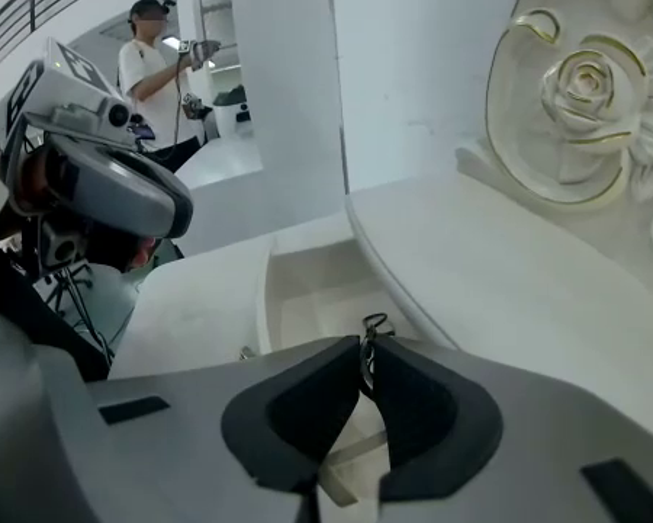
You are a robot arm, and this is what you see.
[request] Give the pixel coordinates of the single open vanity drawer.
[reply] column 314, row 288
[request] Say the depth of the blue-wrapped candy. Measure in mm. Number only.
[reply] No blue-wrapped candy visible.
